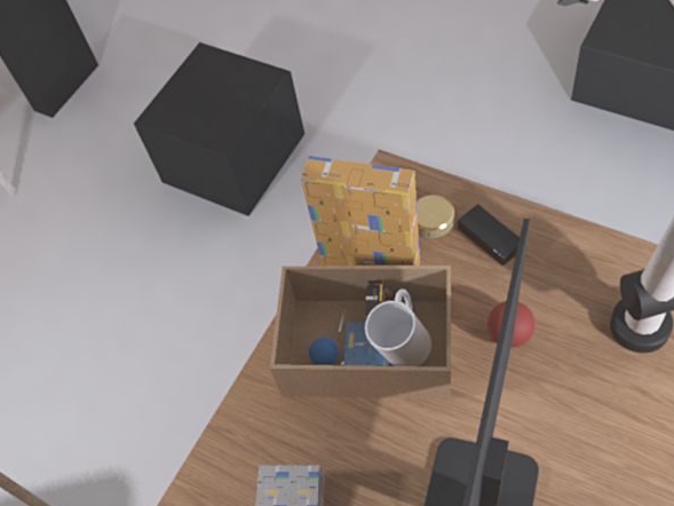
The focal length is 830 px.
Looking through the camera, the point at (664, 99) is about 2.62 m away.
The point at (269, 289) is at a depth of 2.57 m.
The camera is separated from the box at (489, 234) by 1.58 m.
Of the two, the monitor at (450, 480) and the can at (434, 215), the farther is the can.
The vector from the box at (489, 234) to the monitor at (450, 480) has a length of 0.48 m.
